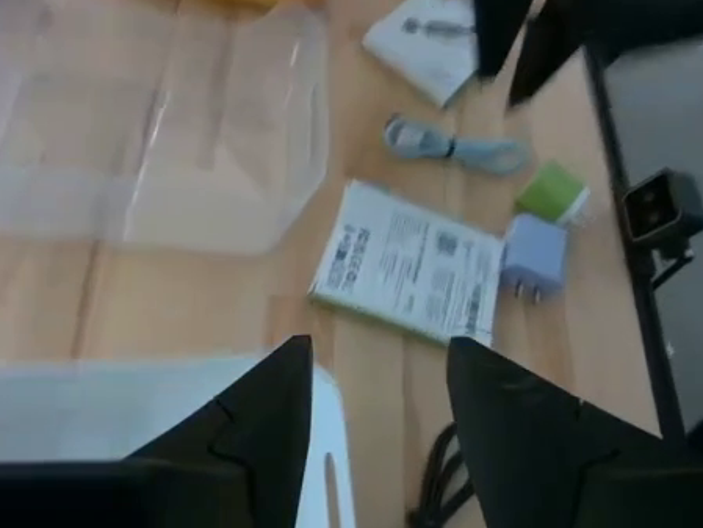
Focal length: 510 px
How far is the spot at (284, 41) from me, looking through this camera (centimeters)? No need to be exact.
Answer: Approx. 40 cm
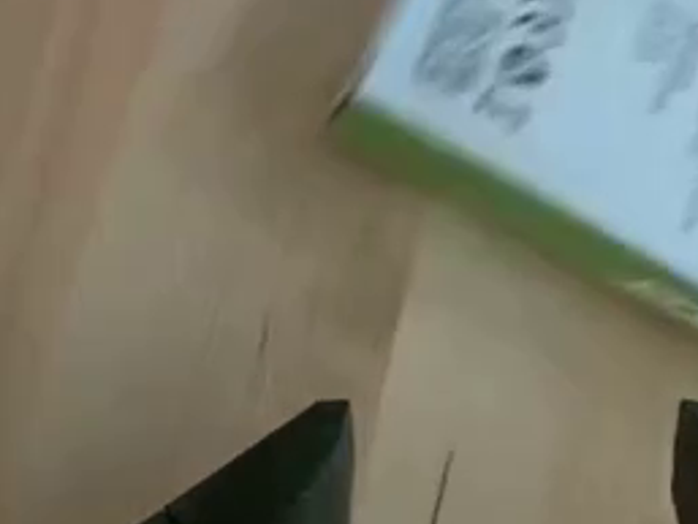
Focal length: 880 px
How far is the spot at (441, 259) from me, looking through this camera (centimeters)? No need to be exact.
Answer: Approx. 13 cm
